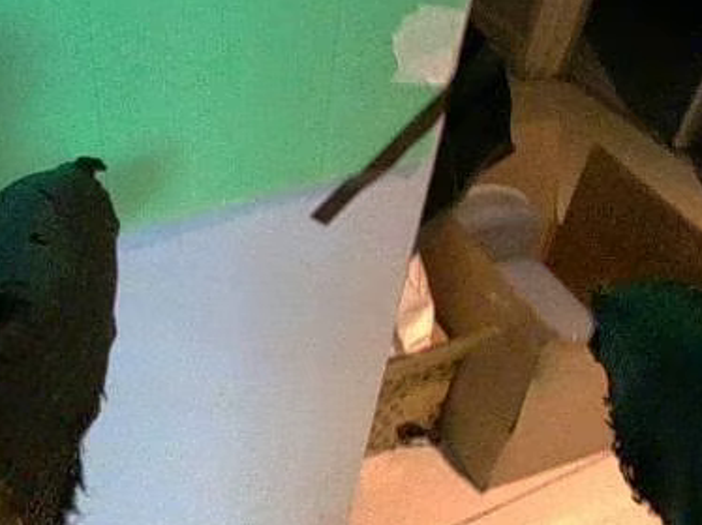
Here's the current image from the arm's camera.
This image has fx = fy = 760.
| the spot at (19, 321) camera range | 6.5 centimetres |
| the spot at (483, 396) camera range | 88.1 centimetres |
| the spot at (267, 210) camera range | 42.8 centimetres |
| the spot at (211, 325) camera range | 46.8 centimetres |
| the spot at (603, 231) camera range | 102.3 centimetres |
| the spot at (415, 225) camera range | 50.8 centimetres |
